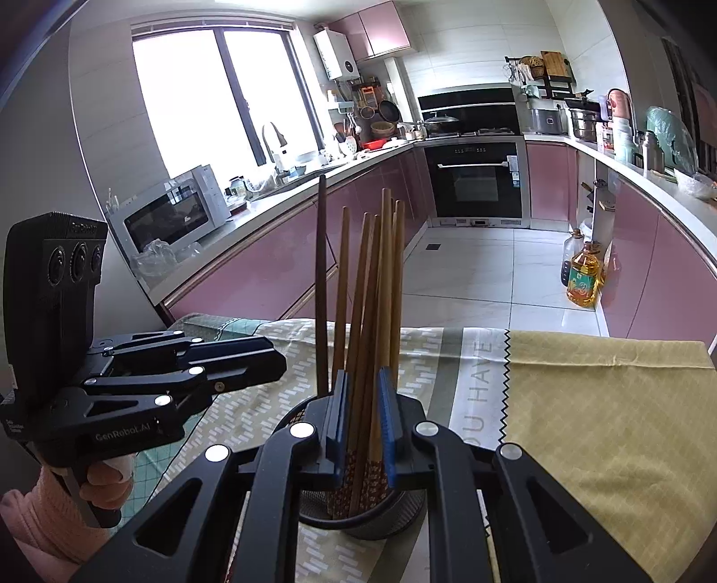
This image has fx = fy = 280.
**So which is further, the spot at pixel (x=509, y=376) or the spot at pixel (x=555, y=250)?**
The spot at pixel (x=555, y=250)

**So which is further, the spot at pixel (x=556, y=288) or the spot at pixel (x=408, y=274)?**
The spot at pixel (x=408, y=274)

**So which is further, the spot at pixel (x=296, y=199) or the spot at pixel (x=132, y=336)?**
The spot at pixel (x=296, y=199)

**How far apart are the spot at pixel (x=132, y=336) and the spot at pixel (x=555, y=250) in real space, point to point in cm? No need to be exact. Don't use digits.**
Two hundred fourteen centimetres

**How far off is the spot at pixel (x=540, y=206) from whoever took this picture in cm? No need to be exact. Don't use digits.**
One hundred seventy-one centimetres

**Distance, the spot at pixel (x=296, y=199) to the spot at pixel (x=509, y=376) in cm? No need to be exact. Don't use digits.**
Ninety-five centimetres

